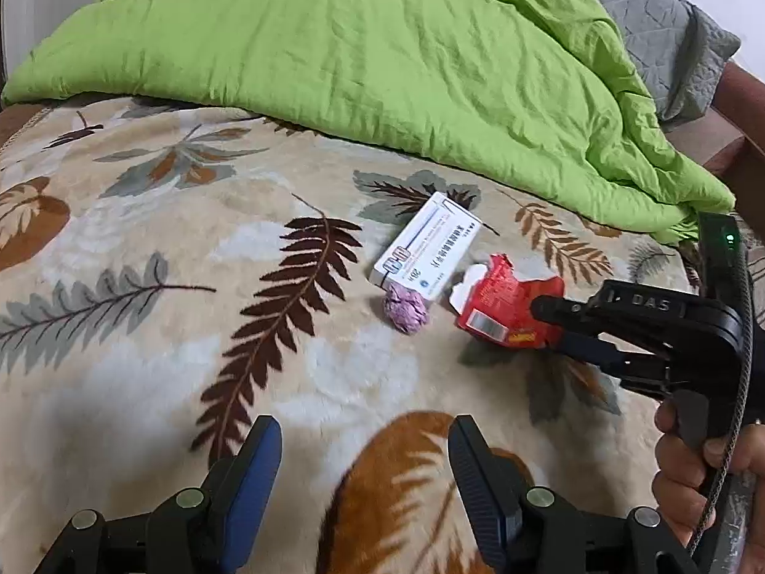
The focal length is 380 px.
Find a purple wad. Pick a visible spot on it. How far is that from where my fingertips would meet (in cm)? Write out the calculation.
Where the fingertips would meet: pixel (365, 424), depth ≈ 13.1 cm
Purple wad: pixel (405, 310), depth ≈ 24.7 cm
Ahead = object depth − fingertip depth = 24.7 − 13.1 = 11.6 cm
Right of the fingertips ≈ 2.6 cm
Down from the fingertips ≈ -4.5 cm
Straight-line distance = √(ahead² + right² + down²) = √(11.6² + 2.6² + (-4.5)²) = 12.7 cm
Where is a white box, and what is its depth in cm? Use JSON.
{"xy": [426, 248], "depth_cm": 29.0}
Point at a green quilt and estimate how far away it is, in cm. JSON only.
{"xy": [368, 32], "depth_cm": 37.4}
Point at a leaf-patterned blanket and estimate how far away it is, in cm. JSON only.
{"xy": [79, 298], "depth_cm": 19.7}
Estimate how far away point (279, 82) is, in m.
0.37
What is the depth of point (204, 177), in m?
0.29
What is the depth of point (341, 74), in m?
0.38
